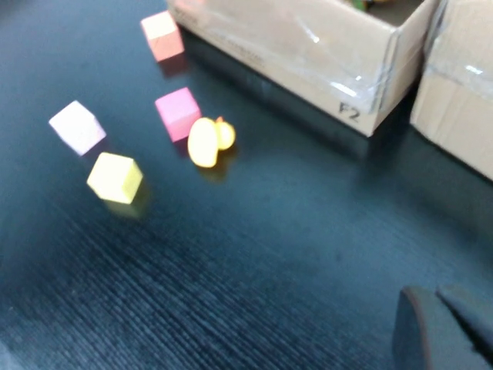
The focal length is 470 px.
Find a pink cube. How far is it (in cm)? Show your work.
Location: (179, 109)
Endpoints: (163, 122), (197, 106)
Span in pixels = sqrt((197 - 163)^2 + (122 - 106)^2) = 38 px
Real span ≈ 4.0 cm
Depth = focal length * real span / span in pixels = 470 * 4.0 / 38 = 49.5 cm
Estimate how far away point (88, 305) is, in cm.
42.4
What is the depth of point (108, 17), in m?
0.633
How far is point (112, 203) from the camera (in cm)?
47.5
